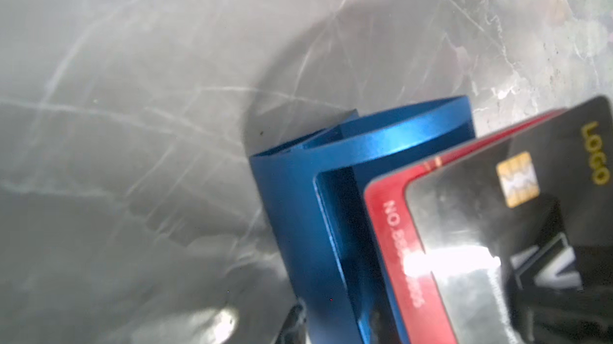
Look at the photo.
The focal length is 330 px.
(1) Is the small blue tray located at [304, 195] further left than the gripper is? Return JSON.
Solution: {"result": true}
